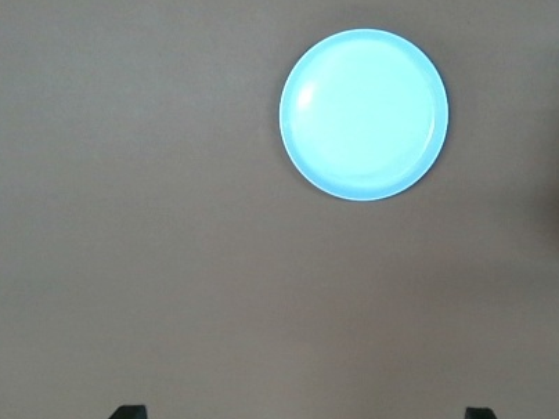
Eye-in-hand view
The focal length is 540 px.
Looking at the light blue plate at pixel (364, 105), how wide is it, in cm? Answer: Approximately 18.5 centimetres.
